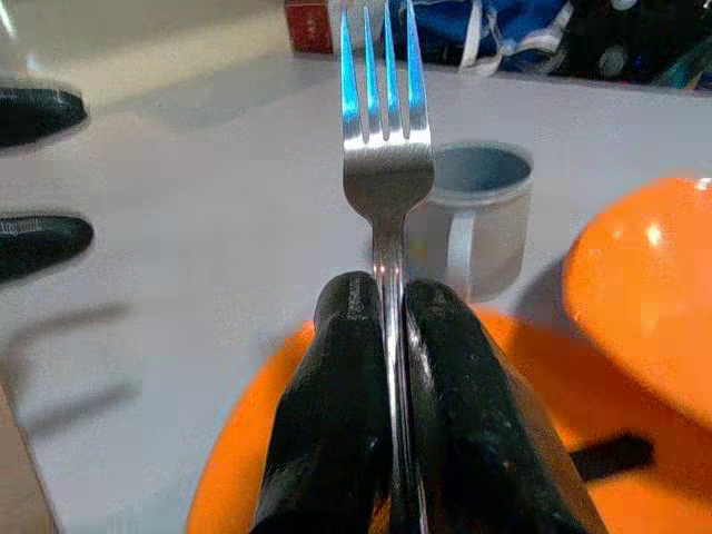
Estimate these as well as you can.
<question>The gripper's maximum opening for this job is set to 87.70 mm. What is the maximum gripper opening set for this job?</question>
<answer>87.70 mm</answer>
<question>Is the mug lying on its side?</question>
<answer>No, it's upright.</answer>
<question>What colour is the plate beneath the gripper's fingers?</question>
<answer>Orange</answer>
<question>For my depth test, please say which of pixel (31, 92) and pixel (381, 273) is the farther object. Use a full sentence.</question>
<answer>Between pixel (31, 92) and pixel (381, 273), the more distant from the lens is pixel (31, 92).</answer>
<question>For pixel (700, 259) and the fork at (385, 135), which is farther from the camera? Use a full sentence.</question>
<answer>Of pixel (700, 259) and the fork at (385, 135), the one sitting further away is pixel (700, 259).</answer>
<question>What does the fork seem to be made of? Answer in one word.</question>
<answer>Metal</answer>
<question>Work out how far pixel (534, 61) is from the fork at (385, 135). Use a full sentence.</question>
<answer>The actual distance between pixel (534, 61) and the fork at (385, 135) is close to 74.8 cm.</answer>
